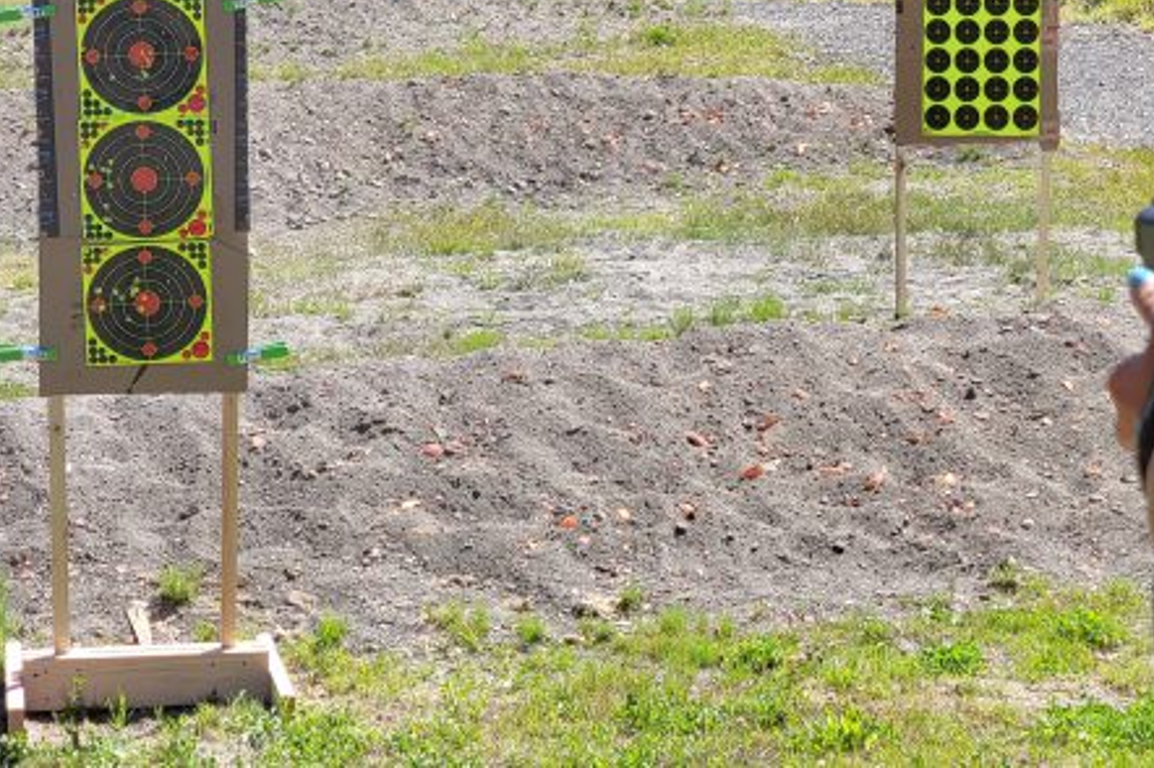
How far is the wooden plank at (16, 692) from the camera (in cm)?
499.4
